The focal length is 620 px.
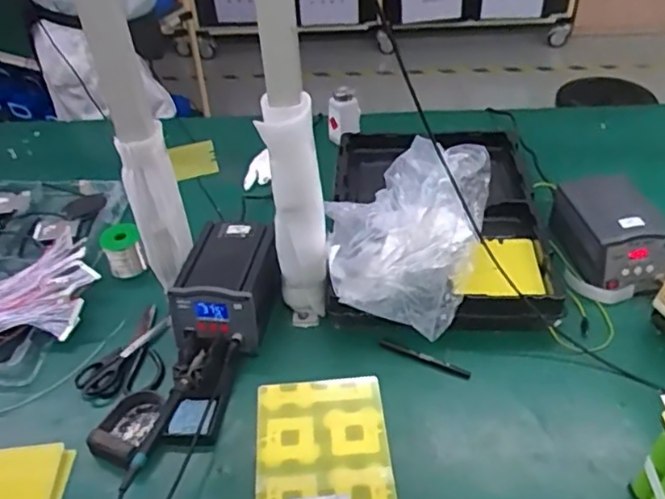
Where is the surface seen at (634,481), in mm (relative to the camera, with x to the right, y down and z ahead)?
(360, 276, 738)

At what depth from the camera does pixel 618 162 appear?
125.6 centimetres

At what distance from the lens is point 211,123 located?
4.571 ft

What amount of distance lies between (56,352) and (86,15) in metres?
0.697

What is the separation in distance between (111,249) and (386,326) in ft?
1.559

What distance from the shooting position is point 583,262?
97.6cm

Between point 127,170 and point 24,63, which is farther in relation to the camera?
point 24,63

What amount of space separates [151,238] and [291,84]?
0.303 metres

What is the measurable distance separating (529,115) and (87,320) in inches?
37.89

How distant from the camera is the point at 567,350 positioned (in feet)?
2.951

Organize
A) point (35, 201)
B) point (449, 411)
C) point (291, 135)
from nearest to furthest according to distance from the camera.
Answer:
1. point (291, 135)
2. point (449, 411)
3. point (35, 201)

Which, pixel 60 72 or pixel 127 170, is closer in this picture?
pixel 127 170

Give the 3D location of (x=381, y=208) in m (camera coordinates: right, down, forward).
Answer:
(0.074, -0.061, 0.935)

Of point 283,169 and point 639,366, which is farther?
point 639,366

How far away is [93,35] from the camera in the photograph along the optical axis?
130.8cm

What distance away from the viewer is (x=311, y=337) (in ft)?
3.096

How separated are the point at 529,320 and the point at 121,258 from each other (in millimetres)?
658

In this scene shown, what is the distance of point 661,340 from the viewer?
0.907 m

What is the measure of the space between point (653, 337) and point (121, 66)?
1.188 metres

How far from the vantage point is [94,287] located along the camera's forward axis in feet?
3.367

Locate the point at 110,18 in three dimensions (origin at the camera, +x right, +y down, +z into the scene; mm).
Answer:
(-444, -462, 1239)

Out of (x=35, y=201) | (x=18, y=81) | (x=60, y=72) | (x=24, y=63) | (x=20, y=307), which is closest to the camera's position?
(x=20, y=307)

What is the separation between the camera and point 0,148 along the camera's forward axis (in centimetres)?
139.4
